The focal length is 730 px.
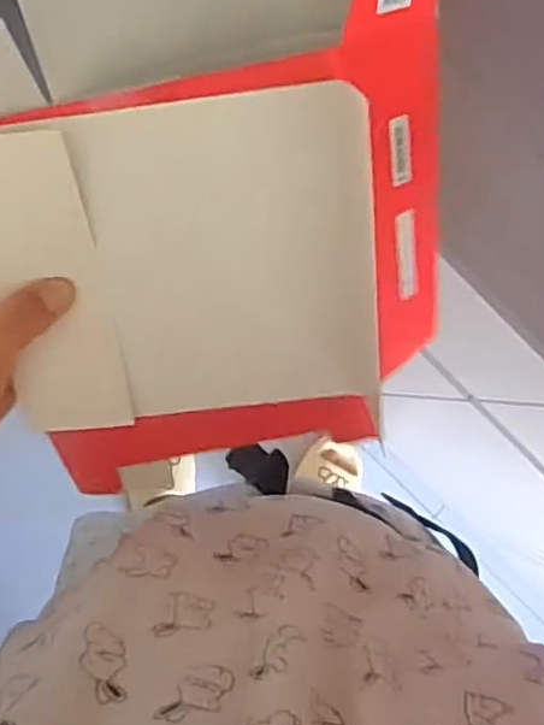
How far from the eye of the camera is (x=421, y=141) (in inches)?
13.51

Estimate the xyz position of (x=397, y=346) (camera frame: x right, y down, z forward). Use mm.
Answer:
(66, -8, 381)

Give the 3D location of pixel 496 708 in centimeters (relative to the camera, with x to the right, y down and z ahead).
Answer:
(8.9, 13.8, 28.4)

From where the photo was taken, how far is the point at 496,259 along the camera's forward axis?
0.433 meters

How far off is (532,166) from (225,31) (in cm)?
21.0

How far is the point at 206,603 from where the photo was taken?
31.8cm

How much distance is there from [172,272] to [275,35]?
0.113 meters

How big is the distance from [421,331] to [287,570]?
0.146 metres

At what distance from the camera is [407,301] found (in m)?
0.373

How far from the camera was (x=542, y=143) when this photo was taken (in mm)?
440

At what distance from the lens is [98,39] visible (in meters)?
0.297

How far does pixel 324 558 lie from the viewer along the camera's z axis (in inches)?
14.49

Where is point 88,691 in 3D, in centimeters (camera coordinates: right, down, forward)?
(-6.6, 11.9, 25.9)

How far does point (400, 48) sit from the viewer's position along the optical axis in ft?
1.047

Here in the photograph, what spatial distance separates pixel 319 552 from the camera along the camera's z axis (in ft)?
1.219

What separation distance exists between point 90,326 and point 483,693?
0.786 ft

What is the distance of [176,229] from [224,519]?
0.550 feet
